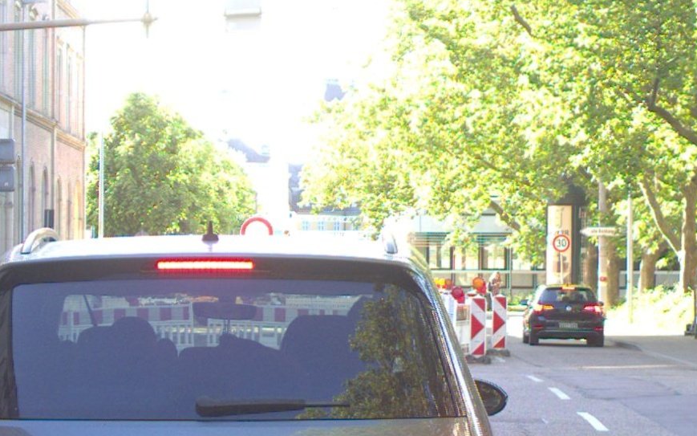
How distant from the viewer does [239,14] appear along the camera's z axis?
1707 inches

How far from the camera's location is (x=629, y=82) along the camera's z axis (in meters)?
63.8

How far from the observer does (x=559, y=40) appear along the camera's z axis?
68.8 metres

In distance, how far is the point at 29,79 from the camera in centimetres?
7126

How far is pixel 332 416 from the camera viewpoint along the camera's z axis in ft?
23.9

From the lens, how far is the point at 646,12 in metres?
61.8

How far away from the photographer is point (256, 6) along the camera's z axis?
43495 mm
